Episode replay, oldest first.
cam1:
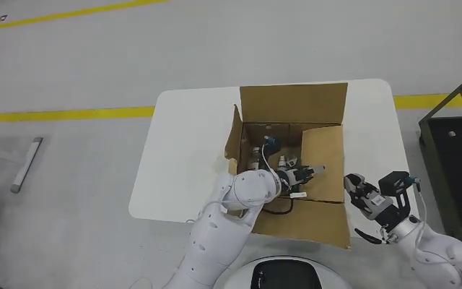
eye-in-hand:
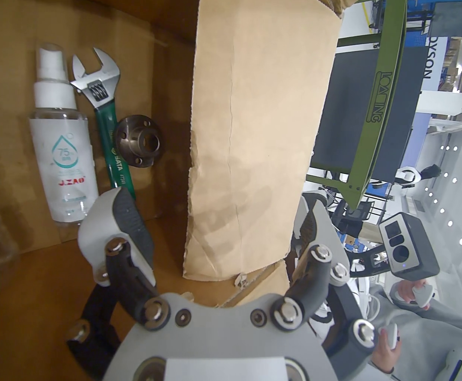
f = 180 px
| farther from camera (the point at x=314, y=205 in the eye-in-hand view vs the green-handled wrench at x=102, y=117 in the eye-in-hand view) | the green-handled wrench at x=102, y=117 in the eye-in-hand view |
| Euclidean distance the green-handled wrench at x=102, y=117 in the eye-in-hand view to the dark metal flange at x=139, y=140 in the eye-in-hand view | 0.04 m |
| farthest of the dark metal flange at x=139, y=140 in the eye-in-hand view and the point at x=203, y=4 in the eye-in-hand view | the dark metal flange at x=139, y=140 in the eye-in-hand view |
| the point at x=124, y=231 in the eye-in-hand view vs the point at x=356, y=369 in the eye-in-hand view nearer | the point at x=356, y=369 in the eye-in-hand view |
